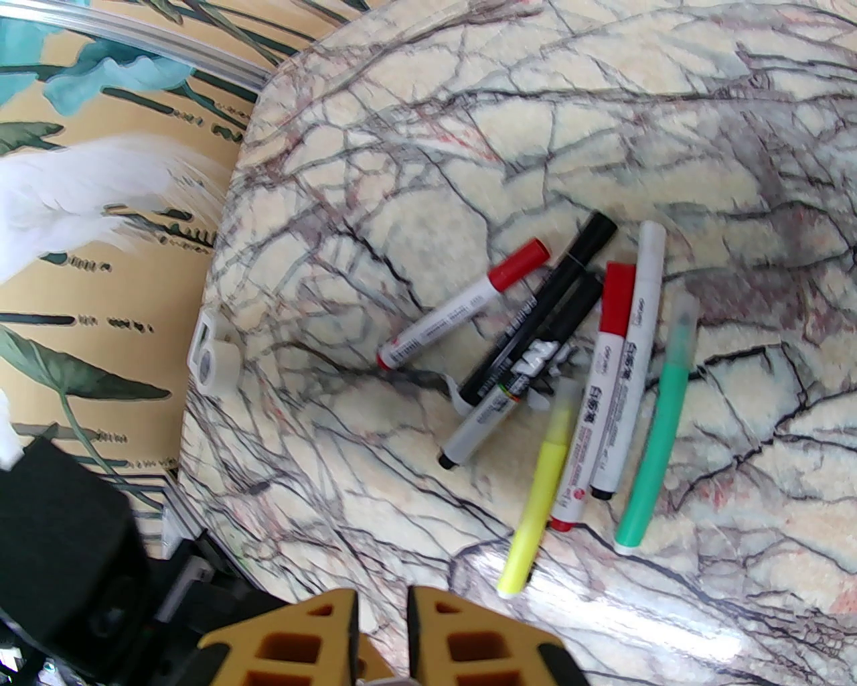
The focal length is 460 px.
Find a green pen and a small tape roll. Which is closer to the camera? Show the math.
Green pen: pixel (677, 370), depth ≈ 18.0 cm
Small tape roll: pixel (218, 370), depth ≈ 49.6 cm
Compare the depths: 18.0 < 49.6
Answer: green pen
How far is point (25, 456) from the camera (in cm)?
7.1
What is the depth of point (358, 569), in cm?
33.1
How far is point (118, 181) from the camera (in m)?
0.58
